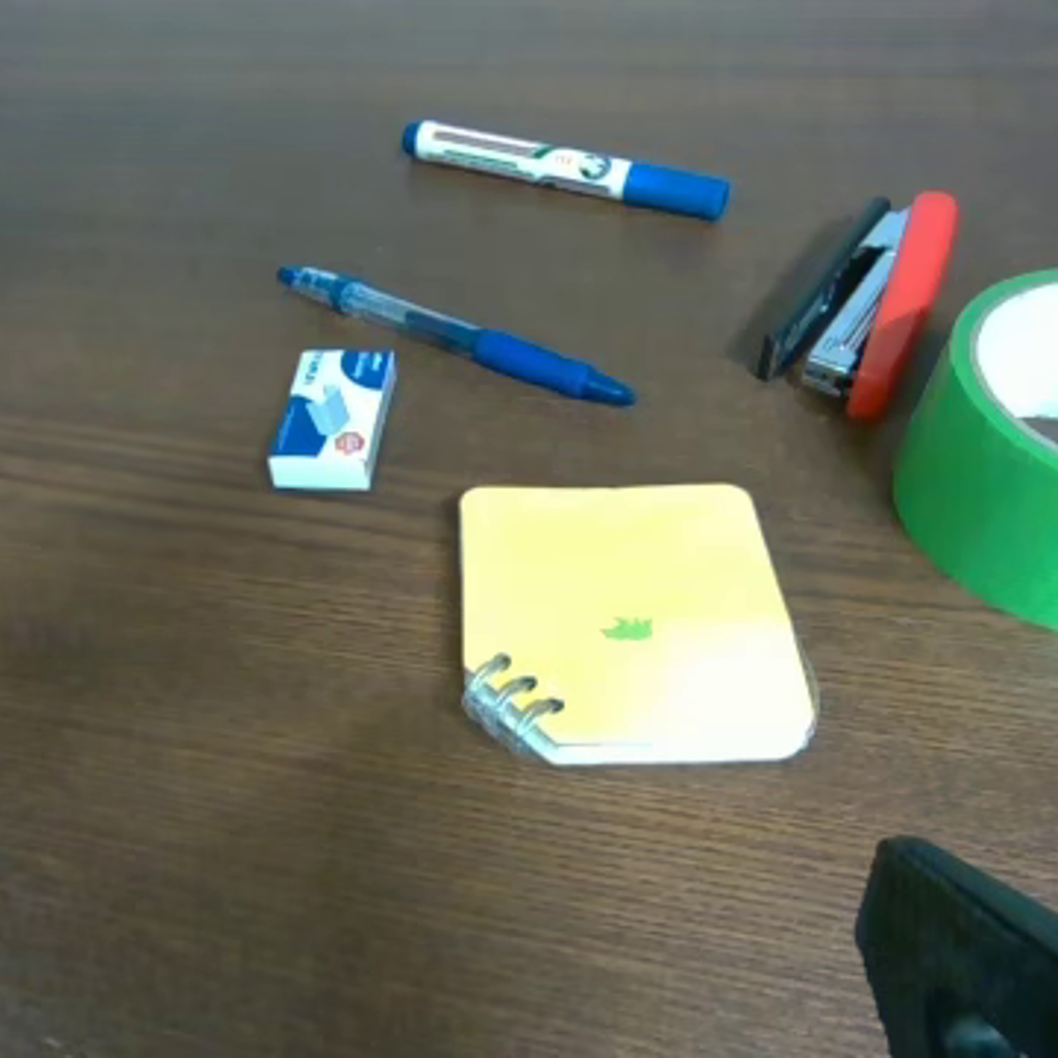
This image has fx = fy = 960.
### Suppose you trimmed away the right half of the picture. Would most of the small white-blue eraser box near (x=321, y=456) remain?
Yes.

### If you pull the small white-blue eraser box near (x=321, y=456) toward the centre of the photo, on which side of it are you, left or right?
Right.

